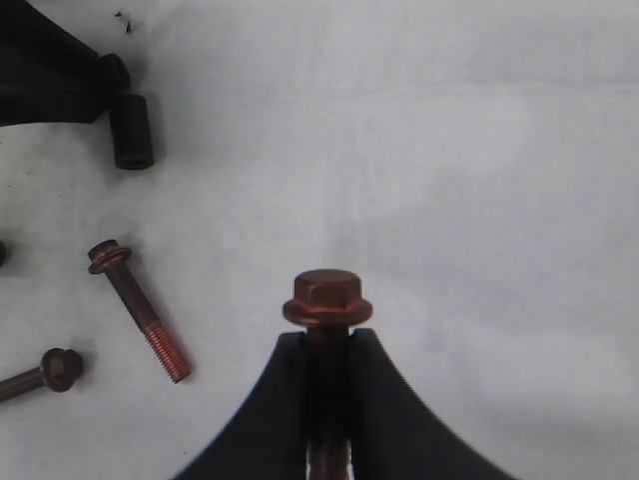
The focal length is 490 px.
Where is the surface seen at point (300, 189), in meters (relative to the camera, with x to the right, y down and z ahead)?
(-0.011, -0.014, 0.228)

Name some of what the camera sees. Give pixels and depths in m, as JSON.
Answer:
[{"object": "bolt", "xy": [327, 294], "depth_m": 0.101}]

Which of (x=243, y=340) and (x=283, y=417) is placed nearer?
(x=283, y=417)

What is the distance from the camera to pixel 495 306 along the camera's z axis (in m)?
0.211

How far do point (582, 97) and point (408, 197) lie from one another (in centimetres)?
8.6

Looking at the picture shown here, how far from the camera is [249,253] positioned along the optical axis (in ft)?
0.744

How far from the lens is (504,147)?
0.714 feet

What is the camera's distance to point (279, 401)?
0.282ft

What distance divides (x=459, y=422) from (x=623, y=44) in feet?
0.581

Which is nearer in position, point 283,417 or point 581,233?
point 283,417

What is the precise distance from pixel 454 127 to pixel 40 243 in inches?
8.04

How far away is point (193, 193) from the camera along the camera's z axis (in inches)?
9.19

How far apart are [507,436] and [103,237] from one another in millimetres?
201

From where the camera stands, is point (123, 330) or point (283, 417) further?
point (123, 330)

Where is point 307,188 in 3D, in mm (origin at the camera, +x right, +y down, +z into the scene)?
(-8, -14, 227)

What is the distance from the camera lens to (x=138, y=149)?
227 millimetres

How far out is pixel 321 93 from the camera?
23.1cm

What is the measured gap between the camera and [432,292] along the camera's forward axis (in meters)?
0.215
